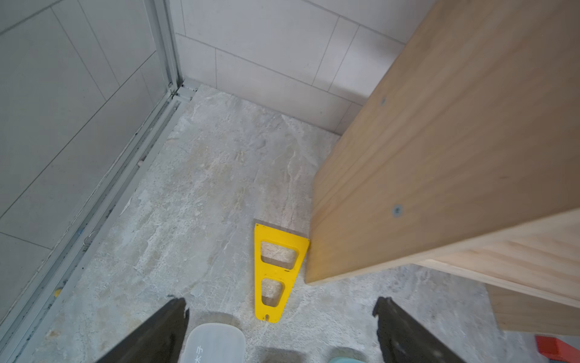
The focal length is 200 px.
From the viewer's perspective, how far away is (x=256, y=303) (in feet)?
0.940

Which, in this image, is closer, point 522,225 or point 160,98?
point 522,225

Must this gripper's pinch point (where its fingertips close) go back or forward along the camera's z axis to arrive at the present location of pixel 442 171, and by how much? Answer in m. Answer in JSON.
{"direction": "forward", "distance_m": 0.038}

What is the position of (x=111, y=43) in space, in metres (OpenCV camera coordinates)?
(-0.251, -0.205, 0.300)

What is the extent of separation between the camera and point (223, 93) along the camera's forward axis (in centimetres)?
46.5

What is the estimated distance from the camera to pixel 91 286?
263 mm

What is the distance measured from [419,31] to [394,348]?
24.6 centimetres

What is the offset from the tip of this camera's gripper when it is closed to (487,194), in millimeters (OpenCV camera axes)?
(105, -49, 9)

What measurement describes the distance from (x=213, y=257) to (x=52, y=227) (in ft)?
0.759

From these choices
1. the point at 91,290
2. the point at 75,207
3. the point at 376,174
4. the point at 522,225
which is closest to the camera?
the point at 522,225

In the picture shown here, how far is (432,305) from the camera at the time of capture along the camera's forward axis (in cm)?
36.3

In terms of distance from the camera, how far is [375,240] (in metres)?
0.181

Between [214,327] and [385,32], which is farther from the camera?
[385,32]

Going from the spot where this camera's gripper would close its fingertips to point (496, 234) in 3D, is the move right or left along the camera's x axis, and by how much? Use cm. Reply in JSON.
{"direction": "right", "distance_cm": 10.4}

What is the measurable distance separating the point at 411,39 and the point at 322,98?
10.21 inches

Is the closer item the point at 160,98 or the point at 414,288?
the point at 414,288

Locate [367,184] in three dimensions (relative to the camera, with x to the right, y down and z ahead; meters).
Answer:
(0.092, -0.007, 0.218)

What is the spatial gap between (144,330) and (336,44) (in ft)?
1.455

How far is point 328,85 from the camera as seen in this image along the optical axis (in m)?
0.428

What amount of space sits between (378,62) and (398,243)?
1.176ft

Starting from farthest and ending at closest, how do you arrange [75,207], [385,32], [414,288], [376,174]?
[414,288] > [385,32] > [75,207] > [376,174]

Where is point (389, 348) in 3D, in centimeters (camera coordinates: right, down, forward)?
(4.2, 5.8, 7.9)

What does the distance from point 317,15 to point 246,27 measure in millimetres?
131

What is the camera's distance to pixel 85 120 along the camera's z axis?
29.4cm

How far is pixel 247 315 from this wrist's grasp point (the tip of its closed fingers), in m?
0.232

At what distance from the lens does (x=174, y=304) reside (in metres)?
0.088

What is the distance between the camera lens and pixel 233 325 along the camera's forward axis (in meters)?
0.281
